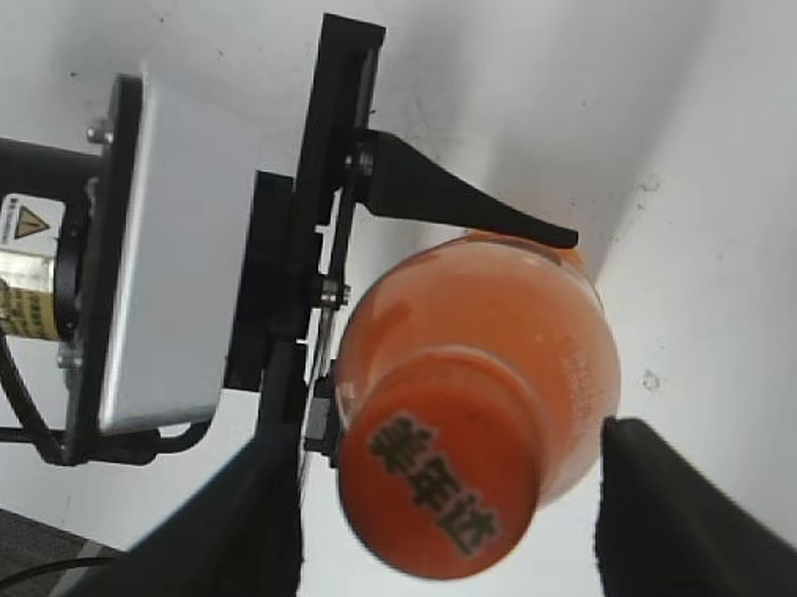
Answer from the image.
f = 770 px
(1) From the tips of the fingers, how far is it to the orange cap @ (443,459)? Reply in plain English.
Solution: The distance separating the orange cap @ (443,459) from the fingertips is 1.3cm.
